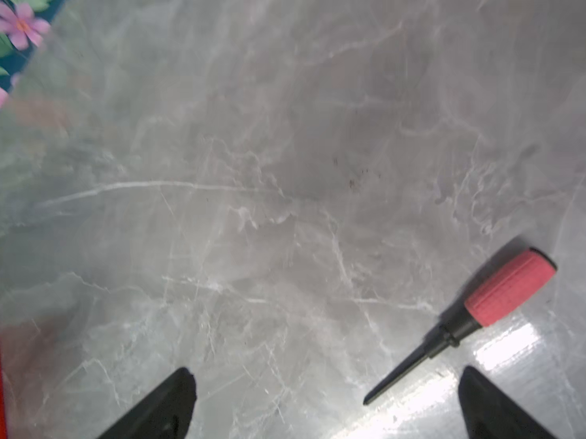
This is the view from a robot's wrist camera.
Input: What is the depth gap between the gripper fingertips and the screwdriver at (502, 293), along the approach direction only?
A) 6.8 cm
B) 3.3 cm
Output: A
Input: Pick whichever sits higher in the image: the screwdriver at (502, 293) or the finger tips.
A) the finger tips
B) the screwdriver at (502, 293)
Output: B
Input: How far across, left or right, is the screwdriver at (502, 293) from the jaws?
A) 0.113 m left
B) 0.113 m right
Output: B
